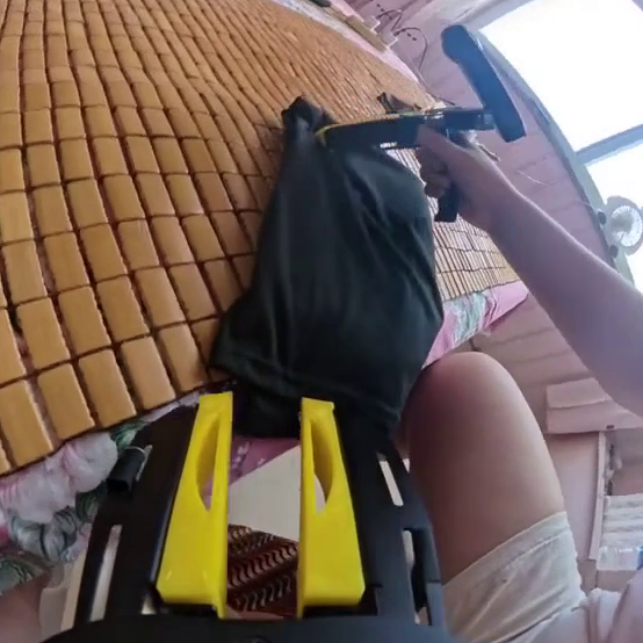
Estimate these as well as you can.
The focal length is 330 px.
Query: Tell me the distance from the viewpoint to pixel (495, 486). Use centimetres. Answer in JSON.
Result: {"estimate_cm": 27.9}
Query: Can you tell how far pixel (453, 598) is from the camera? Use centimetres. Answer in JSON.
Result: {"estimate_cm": 20.8}
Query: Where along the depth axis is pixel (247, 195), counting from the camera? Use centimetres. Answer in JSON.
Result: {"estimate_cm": 25.8}
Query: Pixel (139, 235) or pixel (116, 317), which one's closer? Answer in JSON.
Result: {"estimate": "pixel (116, 317)"}
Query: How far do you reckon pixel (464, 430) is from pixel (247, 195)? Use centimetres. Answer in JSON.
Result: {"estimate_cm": 31.8}
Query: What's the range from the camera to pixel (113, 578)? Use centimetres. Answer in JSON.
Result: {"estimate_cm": 4.4}
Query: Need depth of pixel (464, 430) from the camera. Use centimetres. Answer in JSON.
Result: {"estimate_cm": 33.6}
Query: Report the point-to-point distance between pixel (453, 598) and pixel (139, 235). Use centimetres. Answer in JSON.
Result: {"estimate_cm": 37.3}
